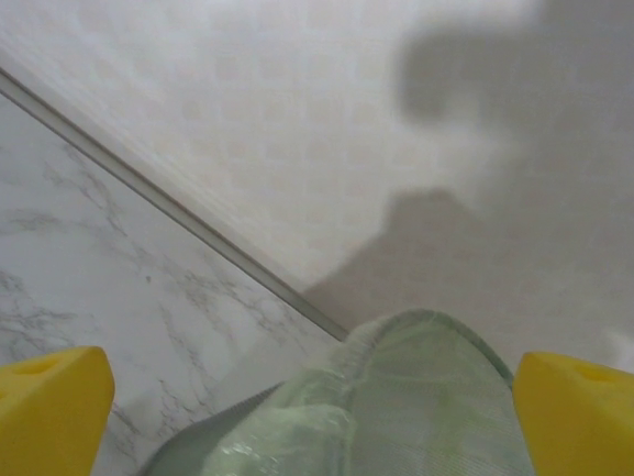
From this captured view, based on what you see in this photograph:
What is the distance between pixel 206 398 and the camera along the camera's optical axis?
46.2cm

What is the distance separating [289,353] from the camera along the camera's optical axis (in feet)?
1.89

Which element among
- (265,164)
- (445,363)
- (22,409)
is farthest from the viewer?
(265,164)

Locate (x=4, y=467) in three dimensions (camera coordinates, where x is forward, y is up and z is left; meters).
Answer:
(0.064, -0.035, 0.047)

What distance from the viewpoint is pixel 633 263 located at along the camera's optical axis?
1.633 ft

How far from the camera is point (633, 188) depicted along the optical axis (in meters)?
0.43

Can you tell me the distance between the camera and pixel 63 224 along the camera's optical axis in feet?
1.44

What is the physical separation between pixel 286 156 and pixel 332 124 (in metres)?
0.07

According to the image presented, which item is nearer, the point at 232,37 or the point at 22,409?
the point at 22,409

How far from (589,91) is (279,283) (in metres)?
0.43

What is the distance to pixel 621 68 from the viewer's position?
361 millimetres

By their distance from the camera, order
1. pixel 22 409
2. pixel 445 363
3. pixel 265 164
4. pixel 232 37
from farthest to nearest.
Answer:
pixel 265 164 > pixel 232 37 > pixel 445 363 > pixel 22 409

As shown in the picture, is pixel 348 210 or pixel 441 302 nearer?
pixel 348 210

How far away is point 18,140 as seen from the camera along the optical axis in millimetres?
445

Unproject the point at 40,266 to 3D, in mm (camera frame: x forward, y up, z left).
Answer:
(405, -28, 266)

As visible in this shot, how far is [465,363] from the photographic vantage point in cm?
34.2

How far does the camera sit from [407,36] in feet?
1.24

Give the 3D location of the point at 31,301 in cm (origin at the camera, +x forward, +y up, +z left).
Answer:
(38.6, -5.9, 26.2)

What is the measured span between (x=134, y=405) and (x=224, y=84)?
0.33 metres

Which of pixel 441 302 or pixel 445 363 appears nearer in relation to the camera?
pixel 445 363

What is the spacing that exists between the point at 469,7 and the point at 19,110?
46.9 centimetres

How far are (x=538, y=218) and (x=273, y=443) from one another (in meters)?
0.41
